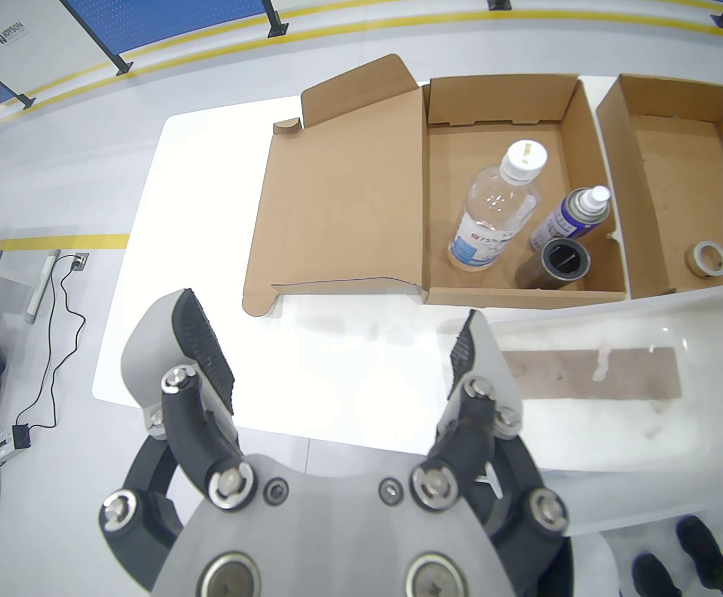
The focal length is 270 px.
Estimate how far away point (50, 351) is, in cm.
144.2
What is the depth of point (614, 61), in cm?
122.9
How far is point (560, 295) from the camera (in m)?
0.273
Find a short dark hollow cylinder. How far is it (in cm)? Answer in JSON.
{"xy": [555, 265], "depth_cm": 30.0}
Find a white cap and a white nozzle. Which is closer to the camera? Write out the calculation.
White cap: at (525, 161), depth ~ 20.1 cm
White nozzle: at (597, 198), depth ~ 25.0 cm
Depths: 20.1 < 25.0
Closer: white cap
